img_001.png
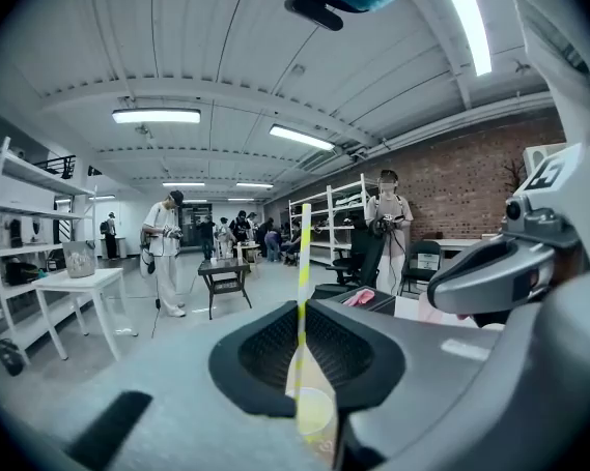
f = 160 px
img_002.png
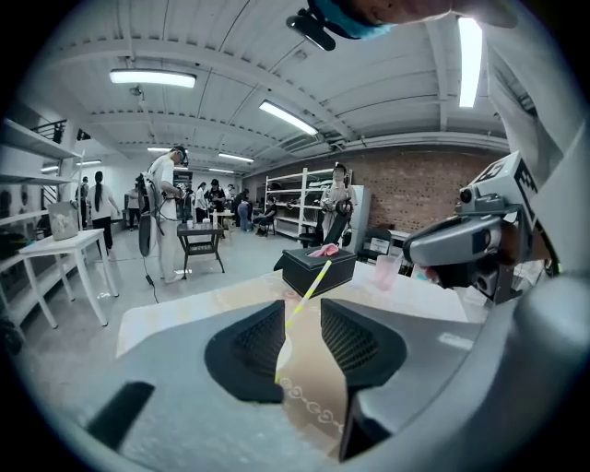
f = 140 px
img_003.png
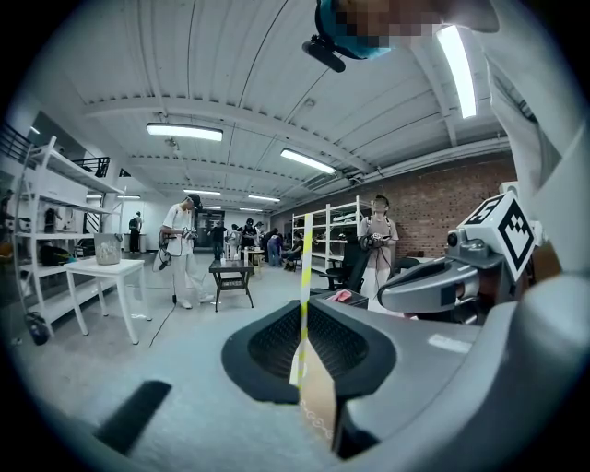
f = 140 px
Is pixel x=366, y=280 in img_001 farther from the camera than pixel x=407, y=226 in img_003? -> No
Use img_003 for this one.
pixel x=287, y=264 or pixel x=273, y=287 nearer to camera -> Pixel x=273, y=287
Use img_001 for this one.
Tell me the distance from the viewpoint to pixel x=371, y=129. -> 2.47m
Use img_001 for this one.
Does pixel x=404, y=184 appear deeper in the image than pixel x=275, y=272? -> No
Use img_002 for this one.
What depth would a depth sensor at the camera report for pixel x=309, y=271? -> 0.32m
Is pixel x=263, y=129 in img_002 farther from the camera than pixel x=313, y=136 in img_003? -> Yes
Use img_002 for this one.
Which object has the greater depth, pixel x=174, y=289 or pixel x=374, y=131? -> Pixel x=374, y=131
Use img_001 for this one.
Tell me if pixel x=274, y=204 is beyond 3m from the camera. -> Yes
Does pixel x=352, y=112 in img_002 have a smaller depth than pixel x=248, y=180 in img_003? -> Yes
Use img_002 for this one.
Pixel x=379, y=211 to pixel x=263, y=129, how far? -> 3.41m
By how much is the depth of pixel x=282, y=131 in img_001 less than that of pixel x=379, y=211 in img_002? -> 0.73m
